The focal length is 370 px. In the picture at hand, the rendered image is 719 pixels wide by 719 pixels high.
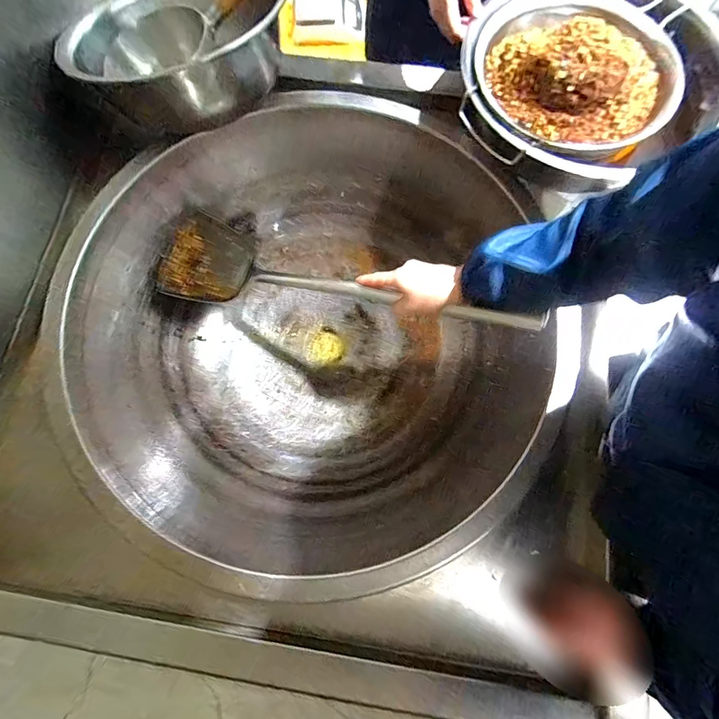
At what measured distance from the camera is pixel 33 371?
2.021ft

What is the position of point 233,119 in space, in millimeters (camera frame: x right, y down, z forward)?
(-213, -407, 624)

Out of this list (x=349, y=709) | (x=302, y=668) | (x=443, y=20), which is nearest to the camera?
(x=349, y=709)

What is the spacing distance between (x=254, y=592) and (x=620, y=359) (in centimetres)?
59.7

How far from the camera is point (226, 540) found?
20.03 inches

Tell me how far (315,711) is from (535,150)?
74.8 cm

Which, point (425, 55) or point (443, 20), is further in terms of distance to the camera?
point (425, 55)

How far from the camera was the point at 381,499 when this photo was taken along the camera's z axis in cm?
59.1

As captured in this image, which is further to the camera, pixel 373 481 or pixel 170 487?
pixel 373 481

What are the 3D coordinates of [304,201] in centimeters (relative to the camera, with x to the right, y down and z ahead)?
(-11.2, -32.5, 75.5)

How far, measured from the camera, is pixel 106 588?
0.511 m

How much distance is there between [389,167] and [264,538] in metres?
0.675

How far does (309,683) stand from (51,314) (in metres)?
0.696

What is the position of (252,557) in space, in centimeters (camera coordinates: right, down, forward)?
(-14.4, 26.7, 49.4)

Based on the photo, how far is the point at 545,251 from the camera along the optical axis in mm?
385

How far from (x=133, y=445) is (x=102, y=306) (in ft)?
0.782

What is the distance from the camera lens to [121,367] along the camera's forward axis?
608 mm

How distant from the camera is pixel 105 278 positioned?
0.616 meters

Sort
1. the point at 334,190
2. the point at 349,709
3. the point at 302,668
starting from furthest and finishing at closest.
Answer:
the point at 334,190, the point at 302,668, the point at 349,709

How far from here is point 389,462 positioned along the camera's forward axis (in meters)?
0.647

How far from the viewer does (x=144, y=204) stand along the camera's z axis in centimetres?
64.4

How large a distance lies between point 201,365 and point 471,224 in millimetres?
580

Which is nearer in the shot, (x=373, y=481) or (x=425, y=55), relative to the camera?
(x=373, y=481)
